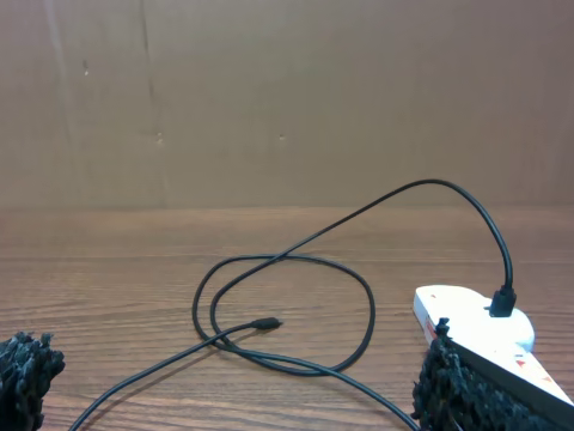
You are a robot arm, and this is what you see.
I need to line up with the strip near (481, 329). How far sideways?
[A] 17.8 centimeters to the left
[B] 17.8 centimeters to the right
B
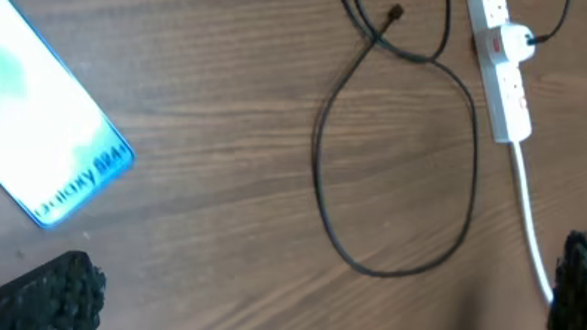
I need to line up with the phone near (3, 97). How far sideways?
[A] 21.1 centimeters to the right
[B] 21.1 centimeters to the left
B
